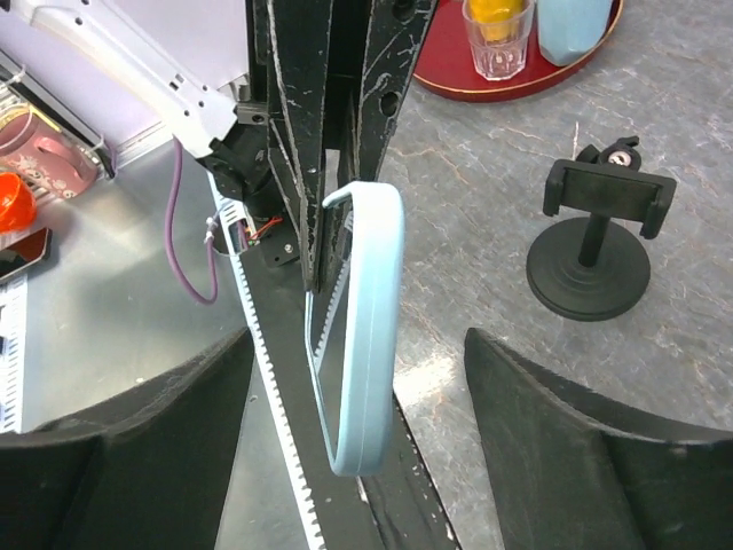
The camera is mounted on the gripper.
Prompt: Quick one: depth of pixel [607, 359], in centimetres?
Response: approximately 40.9 cm

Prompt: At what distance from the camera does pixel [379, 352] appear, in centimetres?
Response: approximately 10.1 cm

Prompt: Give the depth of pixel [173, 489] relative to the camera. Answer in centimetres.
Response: approximately 8.7 cm

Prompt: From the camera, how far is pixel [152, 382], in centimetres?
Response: approximately 9.9 cm

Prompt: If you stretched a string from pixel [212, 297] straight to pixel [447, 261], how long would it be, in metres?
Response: approximately 0.300 m

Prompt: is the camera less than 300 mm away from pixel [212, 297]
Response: no

